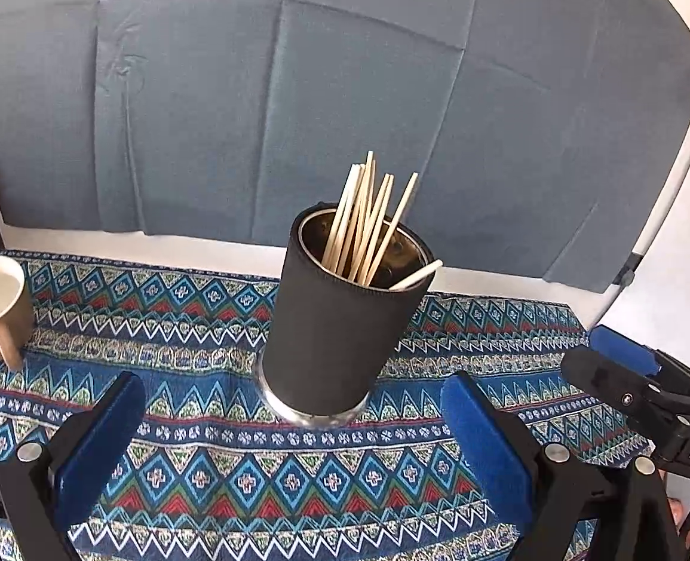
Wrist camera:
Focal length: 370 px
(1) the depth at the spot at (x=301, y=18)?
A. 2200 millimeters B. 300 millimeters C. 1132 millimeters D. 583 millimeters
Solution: B. 300 millimeters
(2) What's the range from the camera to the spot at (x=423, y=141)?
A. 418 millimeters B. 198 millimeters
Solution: A. 418 millimeters
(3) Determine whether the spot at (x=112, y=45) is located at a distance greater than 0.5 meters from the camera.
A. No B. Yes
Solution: A. No
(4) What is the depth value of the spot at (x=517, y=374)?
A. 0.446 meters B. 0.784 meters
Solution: A. 0.446 meters
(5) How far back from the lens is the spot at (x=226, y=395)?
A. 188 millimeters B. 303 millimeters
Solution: B. 303 millimeters
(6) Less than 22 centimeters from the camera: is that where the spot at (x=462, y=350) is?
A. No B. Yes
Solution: A. No
